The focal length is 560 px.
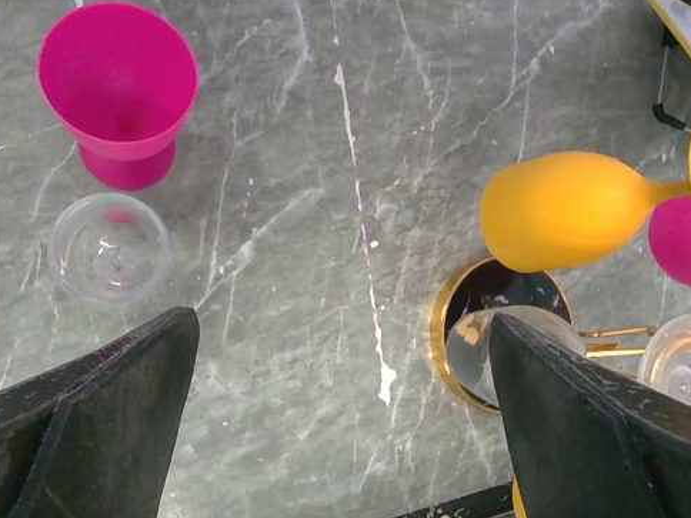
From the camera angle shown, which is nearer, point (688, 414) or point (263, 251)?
point (688, 414)

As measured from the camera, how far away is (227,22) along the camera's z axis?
1.641ft

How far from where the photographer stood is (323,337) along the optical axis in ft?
1.669

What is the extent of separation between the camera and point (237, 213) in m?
0.491

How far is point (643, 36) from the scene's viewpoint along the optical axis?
0.671 metres

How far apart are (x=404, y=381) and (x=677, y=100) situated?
49.6 cm

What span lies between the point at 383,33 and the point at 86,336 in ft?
1.284

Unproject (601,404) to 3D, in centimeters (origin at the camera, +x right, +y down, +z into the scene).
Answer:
(4.2, 2.4, 9.1)

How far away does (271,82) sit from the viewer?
0.510 m

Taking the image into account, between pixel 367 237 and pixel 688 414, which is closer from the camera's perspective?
pixel 688 414

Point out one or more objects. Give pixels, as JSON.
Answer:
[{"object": "upright pink glass", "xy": [117, 80]}, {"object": "clear glass", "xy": [110, 247]}]

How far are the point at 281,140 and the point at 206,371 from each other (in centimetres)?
21.5

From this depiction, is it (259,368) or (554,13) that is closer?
(259,368)

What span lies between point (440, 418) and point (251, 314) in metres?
0.210

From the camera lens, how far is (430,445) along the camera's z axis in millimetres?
536

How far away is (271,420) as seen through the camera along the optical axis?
0.488m

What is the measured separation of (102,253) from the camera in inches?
12.03

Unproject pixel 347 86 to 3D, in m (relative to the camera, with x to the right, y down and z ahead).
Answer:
(0.002, -0.166, 0.535)
